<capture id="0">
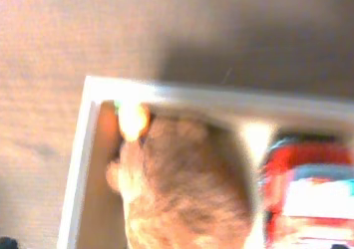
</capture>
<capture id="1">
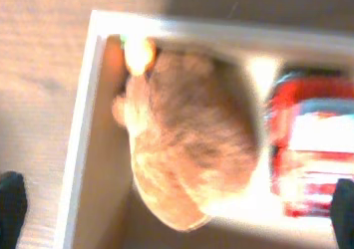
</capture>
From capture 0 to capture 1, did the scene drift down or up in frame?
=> Up
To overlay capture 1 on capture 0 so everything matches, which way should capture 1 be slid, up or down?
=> Down
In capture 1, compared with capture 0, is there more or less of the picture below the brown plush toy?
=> More
